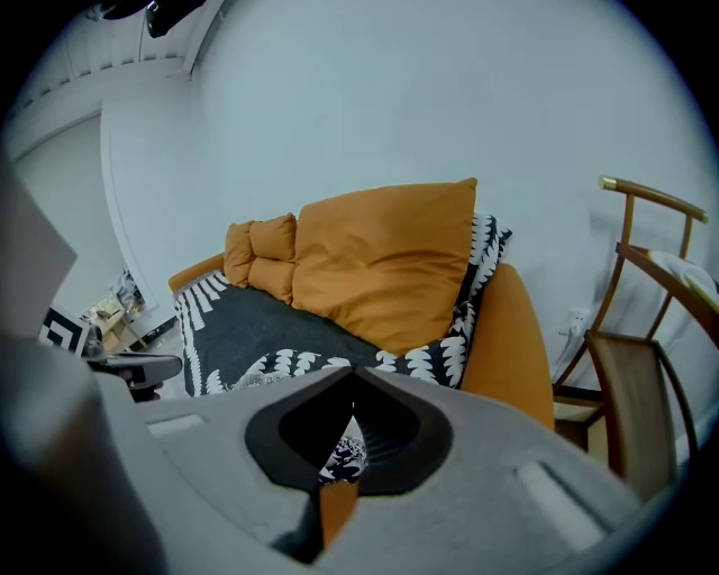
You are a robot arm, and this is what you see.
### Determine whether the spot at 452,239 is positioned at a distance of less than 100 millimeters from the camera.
Nope

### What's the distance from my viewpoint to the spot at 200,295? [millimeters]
786 millimeters from the camera.

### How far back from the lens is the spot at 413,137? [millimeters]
Looks like 339 millimeters.

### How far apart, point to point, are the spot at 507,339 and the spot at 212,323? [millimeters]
My estimate is 844 millimeters.

